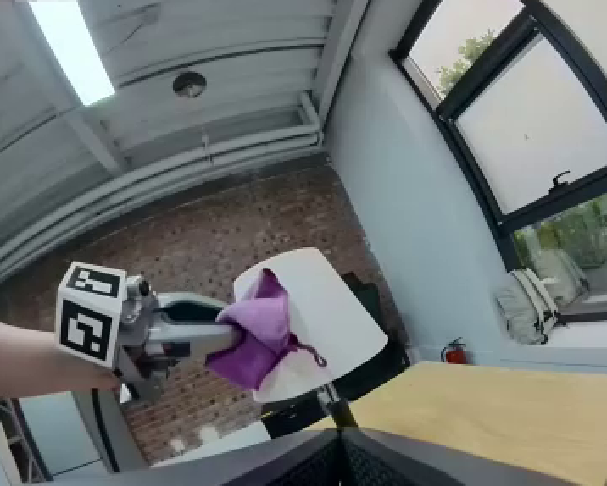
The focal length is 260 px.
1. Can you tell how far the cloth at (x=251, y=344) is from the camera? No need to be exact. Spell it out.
Twenty-eight centimetres.
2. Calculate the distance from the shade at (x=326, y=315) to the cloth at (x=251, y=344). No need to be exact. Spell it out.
Nine centimetres.
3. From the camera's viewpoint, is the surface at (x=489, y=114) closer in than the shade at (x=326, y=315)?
No.
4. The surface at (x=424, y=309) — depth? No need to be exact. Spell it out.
One hundred eighty-seven centimetres.
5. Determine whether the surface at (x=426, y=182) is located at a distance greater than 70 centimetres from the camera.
Yes.
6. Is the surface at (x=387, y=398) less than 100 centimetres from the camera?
Yes.
